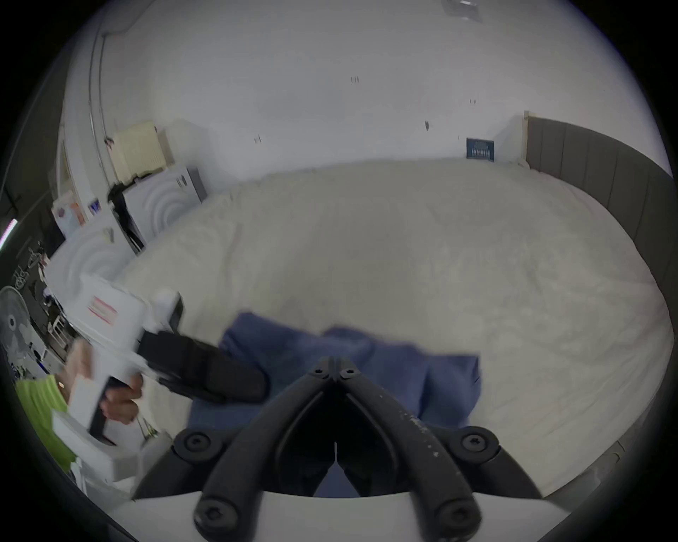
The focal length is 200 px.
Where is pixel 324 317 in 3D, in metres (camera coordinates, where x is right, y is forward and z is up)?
(-0.018, 0.239, -0.056)

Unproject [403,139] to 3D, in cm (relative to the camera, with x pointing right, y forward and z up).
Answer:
(34.2, 87.8, 70.3)

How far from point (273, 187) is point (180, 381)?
33.41 inches

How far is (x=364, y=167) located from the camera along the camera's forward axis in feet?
2.652

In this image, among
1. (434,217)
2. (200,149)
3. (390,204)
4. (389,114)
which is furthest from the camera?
(200,149)

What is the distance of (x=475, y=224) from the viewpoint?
0.322 metres

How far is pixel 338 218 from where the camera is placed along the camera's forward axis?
424 millimetres

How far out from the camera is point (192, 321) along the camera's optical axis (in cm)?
26.6

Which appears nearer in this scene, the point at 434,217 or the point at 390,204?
the point at 434,217

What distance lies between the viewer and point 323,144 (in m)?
0.984

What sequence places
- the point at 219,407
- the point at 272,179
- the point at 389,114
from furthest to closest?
the point at 272,179 > the point at 389,114 > the point at 219,407

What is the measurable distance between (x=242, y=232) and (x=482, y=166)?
0.987m

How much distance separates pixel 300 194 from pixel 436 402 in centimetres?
64.1

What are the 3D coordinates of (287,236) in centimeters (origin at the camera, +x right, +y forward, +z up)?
(-10.8, 40.4, 7.2)

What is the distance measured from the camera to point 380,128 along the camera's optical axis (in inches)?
34.16

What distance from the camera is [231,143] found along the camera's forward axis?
1032 mm

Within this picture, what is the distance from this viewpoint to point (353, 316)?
23.3cm

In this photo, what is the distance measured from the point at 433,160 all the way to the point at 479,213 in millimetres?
616

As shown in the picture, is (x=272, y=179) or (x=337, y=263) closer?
(x=337, y=263)

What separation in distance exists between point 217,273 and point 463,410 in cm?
42.9

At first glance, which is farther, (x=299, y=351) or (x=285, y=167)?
(x=285, y=167)

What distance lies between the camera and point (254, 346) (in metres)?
0.191

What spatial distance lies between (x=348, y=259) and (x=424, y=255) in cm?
11.9
